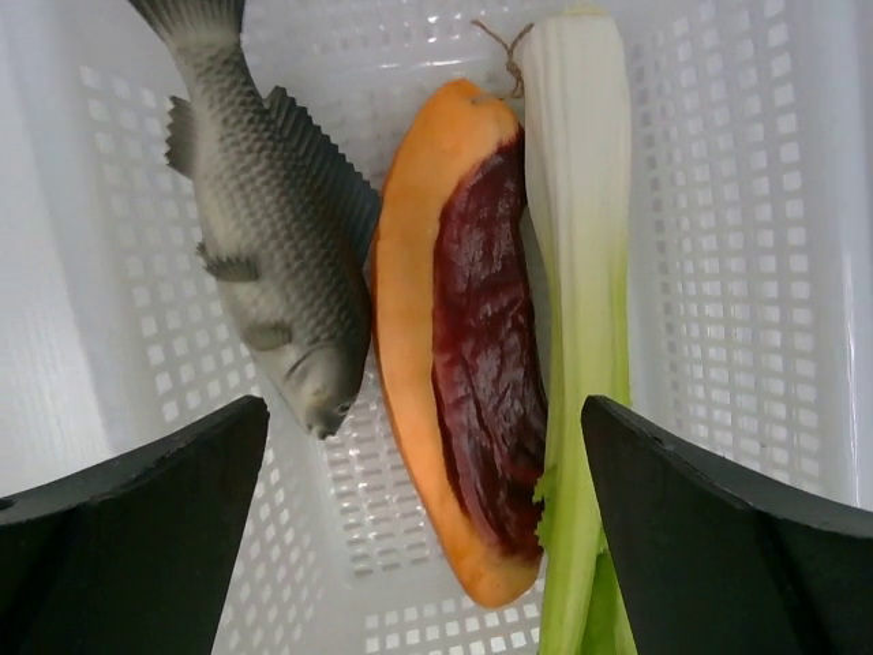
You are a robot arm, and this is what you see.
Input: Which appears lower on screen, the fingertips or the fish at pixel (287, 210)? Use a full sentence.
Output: In the camera image, the fingertips appear lower than the fish at pixel (287, 210).
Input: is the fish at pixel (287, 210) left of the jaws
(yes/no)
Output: Yes.
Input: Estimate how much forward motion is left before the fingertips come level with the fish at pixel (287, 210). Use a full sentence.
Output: For the fingertips to be even with the fish at pixel (287, 210), the arm must advance 3.5 in.
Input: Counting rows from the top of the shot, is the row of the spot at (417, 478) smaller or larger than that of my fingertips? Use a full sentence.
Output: The row number is larger for the spot at (417, 478).
